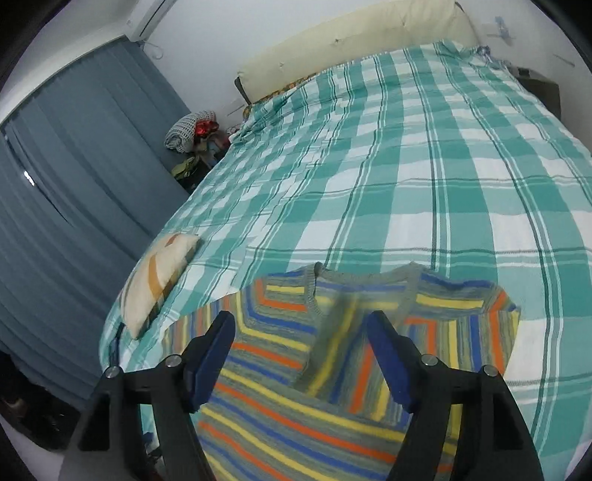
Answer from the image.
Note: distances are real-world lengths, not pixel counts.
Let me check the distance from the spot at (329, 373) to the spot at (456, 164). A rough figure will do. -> 43 cm
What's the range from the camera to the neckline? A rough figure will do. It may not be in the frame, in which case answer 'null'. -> 29 cm
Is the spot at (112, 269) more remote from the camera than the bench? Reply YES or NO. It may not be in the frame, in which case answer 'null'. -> null
